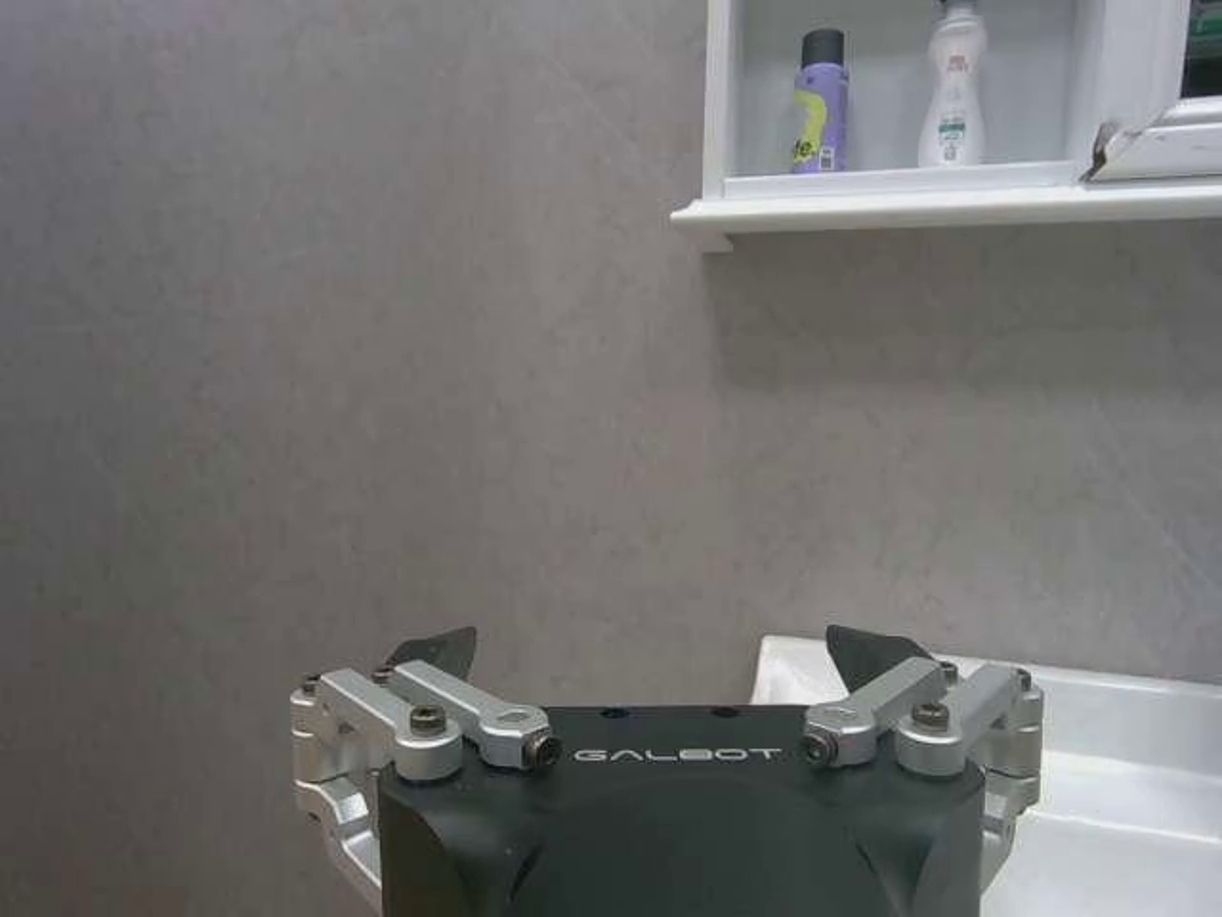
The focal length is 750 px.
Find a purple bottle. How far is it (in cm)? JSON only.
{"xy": [821, 90], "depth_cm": 60.2}
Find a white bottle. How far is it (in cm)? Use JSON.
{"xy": [951, 138], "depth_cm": 57.8}
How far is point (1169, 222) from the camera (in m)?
0.593
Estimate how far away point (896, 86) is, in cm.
64.7
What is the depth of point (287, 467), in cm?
88.7
